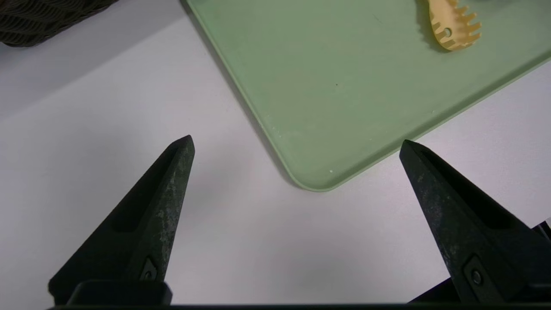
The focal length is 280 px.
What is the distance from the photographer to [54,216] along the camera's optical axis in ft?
0.911

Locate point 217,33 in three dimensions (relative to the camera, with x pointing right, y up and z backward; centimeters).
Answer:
(-5.9, 12.6, -28.2)

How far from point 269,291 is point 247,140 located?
15.3 centimetres

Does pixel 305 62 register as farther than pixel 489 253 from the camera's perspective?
Yes

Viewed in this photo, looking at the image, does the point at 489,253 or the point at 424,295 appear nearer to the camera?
the point at 489,253

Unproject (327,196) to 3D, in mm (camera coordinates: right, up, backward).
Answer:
(53, -40, -280)

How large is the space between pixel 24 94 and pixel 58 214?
12.8 cm

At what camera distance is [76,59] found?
28.2 cm

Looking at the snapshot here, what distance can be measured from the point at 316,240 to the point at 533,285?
8.88 inches

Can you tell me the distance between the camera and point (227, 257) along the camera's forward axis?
278mm

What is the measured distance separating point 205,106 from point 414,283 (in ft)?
0.911

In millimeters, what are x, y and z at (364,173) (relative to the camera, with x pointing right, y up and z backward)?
(91, -17, -281)

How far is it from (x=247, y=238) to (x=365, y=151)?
14.8 cm

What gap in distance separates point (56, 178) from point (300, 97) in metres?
0.261

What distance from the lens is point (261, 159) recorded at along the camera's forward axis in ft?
0.921

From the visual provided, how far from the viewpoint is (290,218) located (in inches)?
10.99

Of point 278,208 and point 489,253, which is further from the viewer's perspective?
point 278,208

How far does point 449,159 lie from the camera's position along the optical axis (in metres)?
0.281

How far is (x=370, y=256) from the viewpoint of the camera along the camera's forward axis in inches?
10.99

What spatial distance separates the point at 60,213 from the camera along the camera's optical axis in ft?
0.911

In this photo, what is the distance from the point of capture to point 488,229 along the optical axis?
0.244ft
